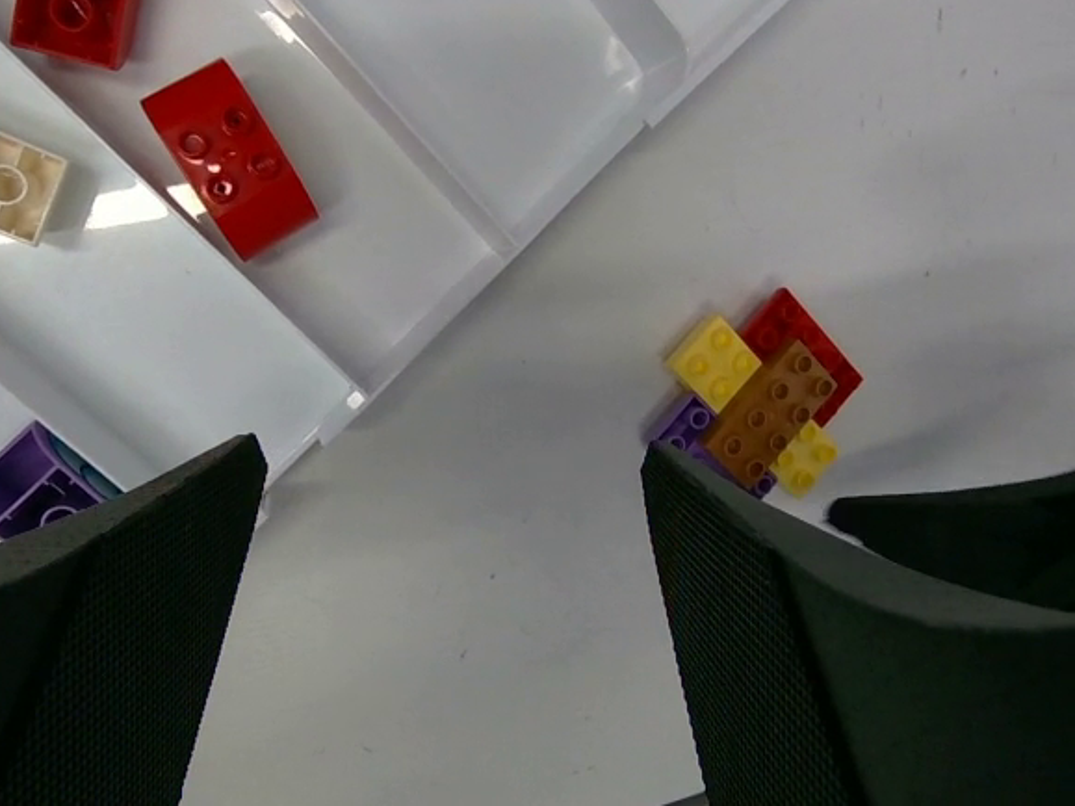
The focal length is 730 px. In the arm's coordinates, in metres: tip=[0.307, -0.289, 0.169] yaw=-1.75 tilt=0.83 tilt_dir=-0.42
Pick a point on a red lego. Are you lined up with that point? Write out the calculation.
Red lego: pixel (218, 138)
Spot straight below the gripper: (373, 380)
Offset right in the image ≈ -0.054 m
Offset up in the image ≈ 0.085 m
Image right, in the arm's axes = (cos(yaw), sin(yaw)) = (cos(-1.75), sin(-1.75)) = (-0.178, -0.984)
Image up, in the arm's axes = (-sin(yaw), cos(yaw)) = (0.984, -0.178)
Move = offset right × image right + offset up × image up = -0.054 × (-0.178, -0.984) + 0.085 × (0.984, -0.178) = (0.093, 0.038) m
Goal = tip + move = (0.307, -0.289) + (0.093, 0.038) = (0.400, -0.251) m
Length of the move = √(0.093² + 0.038²) = 0.100 m
Lined up (within 0.02 m)? 0.100 ≥ 0.02, so no
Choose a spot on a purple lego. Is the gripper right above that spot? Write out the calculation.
Purple lego: pixel (38, 481)
Spot straight below the gripper: (373, 380)
Offset right in the image ≈ -0.115 m
Offset up in the image ≈ -0.030 m
Image right, in the arm's axes = (cos(yaw), sin(yaw)) = (cos(-1.75), sin(-1.75)) = (-0.178, -0.984)
Image up, in the arm's axes = (-sin(yaw), cos(yaw)) = (0.984, -0.178)
Move = offset right × image right + offset up × image up = -0.115 × (-0.178, -0.984) + (-0.030) × (0.984, -0.178) = (-0.009, 0.118) m
Goal = tip + move = (0.307, -0.289) + (-0.009, 0.118) = (0.298, -0.171) m
Length of the move = √((-0.009)² + 0.118²) = 0.118 m
Lined up (within 0.02 m)? 0.118 ≥ 0.02, so no
